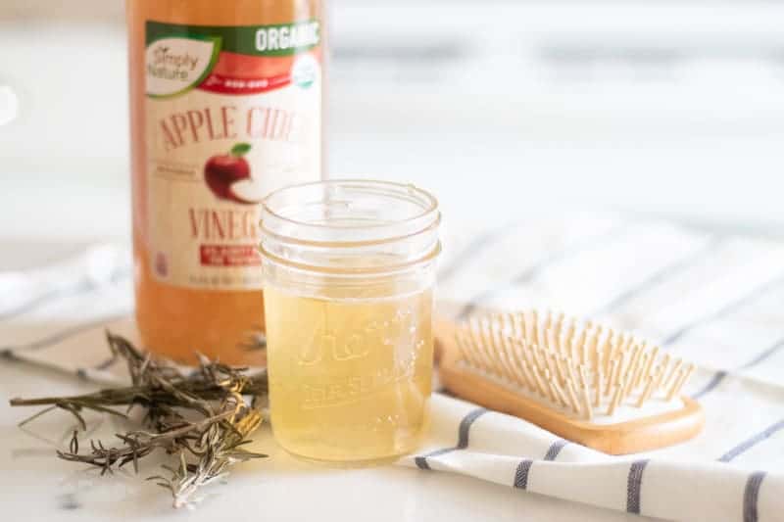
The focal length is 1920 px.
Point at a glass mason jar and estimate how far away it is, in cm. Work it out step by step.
Position in the image: (349, 317)
Endpoints: (349, 462), (351, 180)
Apparent size = √((351 − 349)² + (462 − 180)²) = 282 px
Real size ≈ 11.0 cm
Depth = focal length × real size ÷ apparent size = 1920 × 11.0 ÷ 282 = 74.9 cm
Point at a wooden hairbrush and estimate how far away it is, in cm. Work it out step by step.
Position in the image: (571, 379)
Endpoints: (438, 342), (703, 416)
Apparent size = √((703 − 438)² + (416 − 342)²) = 275 px
Real size ≈ 11.2 cm
Depth = focal length × real size ÷ apparent size = 1920 × 11.2 ÷ 275 = 78.2 cm
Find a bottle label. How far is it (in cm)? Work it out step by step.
Position in the image: (225, 142)
Endpoints: (192, 287), (251, 26)
Apparent size = √((251 − 192)² + (287 − 26)²) = 268 px
Real size ≈ 11.6 cm
Depth = focal length × real size ÷ apparent size = 1920 × 11.6 ÷ 268 = 83.1 cm
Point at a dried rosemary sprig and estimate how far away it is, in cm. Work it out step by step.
Position in the image: (170, 418)
Endpoints: (11, 404), (260, 422)
Apparent size = √((260 − 11)² + (422 − 404)²) = 250 px
Real size ≈ 9.9 cm
Depth = focal length × real size ÷ apparent size = 1920 × 9.9 ÷ 250 = 76.0 cm
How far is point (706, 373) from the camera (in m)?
0.846
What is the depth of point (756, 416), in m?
0.798
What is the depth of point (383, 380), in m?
0.749
